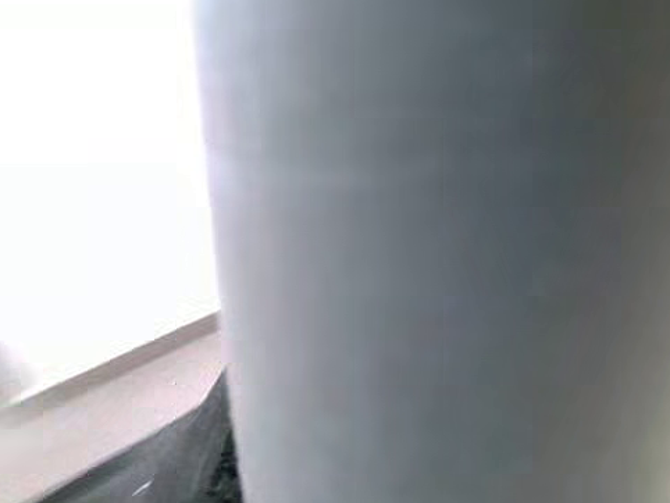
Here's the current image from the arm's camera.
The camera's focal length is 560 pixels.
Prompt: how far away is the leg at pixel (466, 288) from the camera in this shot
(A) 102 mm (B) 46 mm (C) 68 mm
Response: (B) 46 mm

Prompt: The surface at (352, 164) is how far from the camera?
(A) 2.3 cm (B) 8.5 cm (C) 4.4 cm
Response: (C) 4.4 cm

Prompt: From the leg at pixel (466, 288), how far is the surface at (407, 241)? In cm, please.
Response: 0.6 cm.

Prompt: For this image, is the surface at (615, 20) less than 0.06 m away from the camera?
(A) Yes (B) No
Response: (A) Yes

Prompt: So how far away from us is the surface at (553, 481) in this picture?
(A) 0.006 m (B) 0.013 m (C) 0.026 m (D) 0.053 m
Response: (D) 0.053 m

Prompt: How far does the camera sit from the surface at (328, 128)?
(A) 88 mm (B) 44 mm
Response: (B) 44 mm

